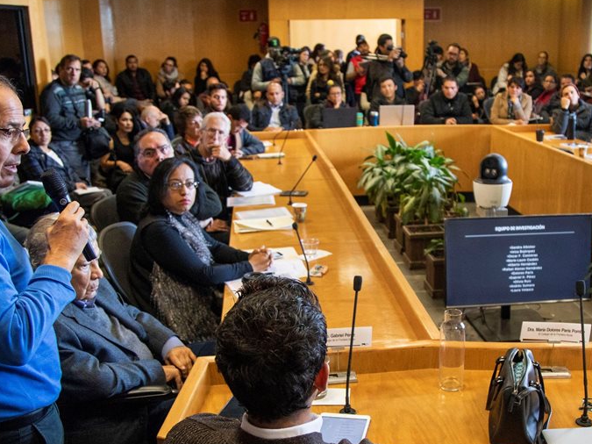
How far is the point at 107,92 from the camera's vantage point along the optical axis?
9434 millimetres

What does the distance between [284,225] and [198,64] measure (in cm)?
861

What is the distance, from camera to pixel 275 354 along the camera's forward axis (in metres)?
1.11

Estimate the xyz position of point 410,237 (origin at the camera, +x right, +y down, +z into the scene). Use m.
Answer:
(0.83, 0.11, 5.07)

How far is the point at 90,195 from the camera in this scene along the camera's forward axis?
4539 mm

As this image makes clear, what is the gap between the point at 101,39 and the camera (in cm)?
1122

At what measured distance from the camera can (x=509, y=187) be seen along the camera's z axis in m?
4.04

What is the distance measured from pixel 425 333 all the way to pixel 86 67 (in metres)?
7.16

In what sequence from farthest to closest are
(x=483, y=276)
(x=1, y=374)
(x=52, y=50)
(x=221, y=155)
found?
(x=52, y=50), (x=221, y=155), (x=483, y=276), (x=1, y=374)

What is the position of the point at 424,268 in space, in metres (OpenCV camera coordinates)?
(0.93, 0.34, 5.05)

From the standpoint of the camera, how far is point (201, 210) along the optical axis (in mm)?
3670

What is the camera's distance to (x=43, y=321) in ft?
4.64

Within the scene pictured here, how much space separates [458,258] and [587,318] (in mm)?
1762

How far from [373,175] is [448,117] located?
75.0 inches

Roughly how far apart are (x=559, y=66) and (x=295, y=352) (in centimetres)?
1263

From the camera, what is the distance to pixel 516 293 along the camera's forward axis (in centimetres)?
278

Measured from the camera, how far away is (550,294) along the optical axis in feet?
9.24

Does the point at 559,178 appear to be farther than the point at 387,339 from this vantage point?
Yes

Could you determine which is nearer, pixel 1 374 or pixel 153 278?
pixel 1 374

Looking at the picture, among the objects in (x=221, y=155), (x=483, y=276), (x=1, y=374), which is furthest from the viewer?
(x=221, y=155)

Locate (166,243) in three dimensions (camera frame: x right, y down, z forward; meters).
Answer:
(-0.49, 0.08, 2.73)

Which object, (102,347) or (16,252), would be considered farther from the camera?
(102,347)

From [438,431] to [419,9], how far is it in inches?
405
